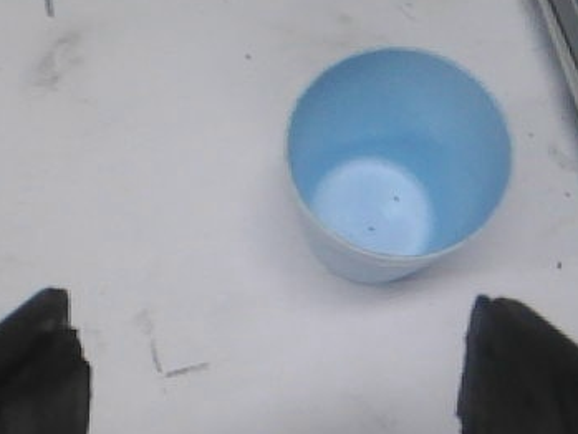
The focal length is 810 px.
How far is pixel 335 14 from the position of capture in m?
0.375

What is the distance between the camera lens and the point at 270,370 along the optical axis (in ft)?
1.064

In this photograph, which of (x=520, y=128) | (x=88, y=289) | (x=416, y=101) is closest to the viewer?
(x=416, y=101)

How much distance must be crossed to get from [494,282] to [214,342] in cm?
11.7

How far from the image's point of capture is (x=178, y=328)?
1.077ft

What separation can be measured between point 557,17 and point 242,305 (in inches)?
7.26

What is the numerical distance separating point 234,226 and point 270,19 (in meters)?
0.102

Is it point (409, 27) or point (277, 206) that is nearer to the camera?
point (277, 206)

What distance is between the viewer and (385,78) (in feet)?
0.987

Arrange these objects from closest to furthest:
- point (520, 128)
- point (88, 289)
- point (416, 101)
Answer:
1. point (416, 101)
2. point (88, 289)
3. point (520, 128)

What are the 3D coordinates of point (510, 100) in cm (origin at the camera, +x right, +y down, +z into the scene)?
(9.9, -5.2, 36.3)

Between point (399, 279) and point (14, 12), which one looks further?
point (14, 12)

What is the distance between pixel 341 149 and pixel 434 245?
55mm

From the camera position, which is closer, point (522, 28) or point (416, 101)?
point (416, 101)

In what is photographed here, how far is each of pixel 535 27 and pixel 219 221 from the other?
0.564 ft

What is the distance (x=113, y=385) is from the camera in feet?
1.054

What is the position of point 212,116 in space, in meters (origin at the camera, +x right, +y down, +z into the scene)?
(-0.034, -0.044, 0.357)

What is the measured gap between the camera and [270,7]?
0.375 meters

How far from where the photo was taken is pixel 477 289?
1.106ft

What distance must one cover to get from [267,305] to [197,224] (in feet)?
0.148

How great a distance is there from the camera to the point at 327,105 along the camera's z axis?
1.018ft

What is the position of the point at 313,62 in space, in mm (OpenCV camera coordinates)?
(11, -71, 367)

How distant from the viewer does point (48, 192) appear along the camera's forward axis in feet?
1.131
